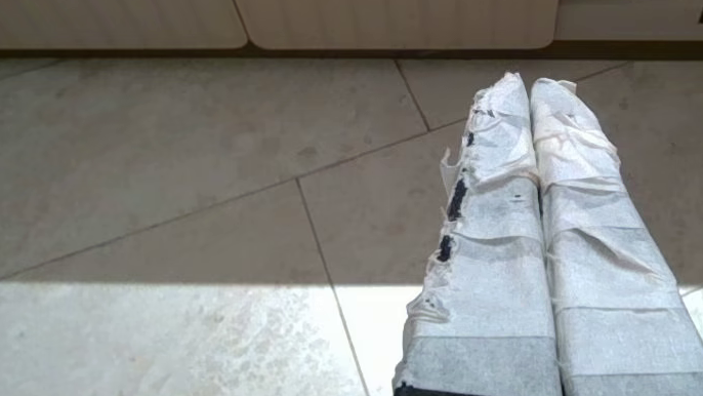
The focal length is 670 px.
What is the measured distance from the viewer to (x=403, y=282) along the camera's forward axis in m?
0.815

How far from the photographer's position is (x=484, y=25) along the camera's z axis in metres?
0.876

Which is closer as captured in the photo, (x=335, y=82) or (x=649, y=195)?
(x=649, y=195)

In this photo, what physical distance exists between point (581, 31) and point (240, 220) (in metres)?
0.529

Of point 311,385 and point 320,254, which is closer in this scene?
point 311,385

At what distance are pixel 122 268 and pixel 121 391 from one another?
5.99 inches

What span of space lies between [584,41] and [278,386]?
25.02 inches

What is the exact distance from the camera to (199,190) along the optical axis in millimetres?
929

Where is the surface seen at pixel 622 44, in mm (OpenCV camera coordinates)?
(407, -230, 940)

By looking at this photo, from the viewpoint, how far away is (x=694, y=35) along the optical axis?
2.821 ft

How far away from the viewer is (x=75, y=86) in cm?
105.3

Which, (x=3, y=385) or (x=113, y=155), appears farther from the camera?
(x=113, y=155)

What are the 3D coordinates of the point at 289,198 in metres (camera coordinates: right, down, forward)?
(-0.076, 0.000, 0.900)

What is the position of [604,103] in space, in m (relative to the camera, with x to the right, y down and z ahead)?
(0.356, -0.132, 0.891)

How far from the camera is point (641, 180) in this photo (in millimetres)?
826

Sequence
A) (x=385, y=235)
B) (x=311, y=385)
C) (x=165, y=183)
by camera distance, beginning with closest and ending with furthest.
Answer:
(x=311, y=385)
(x=385, y=235)
(x=165, y=183)

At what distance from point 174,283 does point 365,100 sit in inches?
13.70

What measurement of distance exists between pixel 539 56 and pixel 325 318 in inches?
19.18

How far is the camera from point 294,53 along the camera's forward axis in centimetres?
102.5

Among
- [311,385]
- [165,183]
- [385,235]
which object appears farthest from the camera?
[165,183]

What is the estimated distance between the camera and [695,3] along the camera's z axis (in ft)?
2.696

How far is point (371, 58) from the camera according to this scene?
99.9 cm

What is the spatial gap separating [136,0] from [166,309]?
1.316 ft
